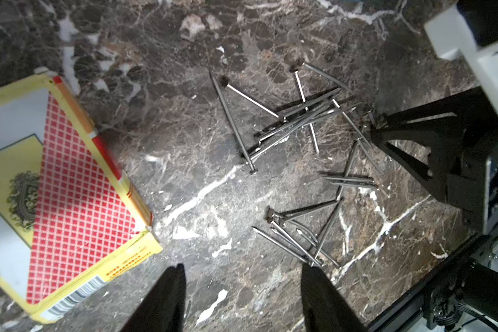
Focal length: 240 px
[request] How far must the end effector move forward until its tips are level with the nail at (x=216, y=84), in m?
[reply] About 0.099 m
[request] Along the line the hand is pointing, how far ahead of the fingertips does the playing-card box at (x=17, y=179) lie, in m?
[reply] About 0.028 m
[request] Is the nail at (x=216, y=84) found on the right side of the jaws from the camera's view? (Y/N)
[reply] N
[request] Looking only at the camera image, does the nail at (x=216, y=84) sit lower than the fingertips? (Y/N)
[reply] N
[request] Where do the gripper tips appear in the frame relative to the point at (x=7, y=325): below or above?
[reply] Above
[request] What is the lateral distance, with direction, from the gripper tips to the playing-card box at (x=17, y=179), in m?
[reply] Left by 0.103 m
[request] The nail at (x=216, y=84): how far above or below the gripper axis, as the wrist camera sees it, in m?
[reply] Up by 0.047 m
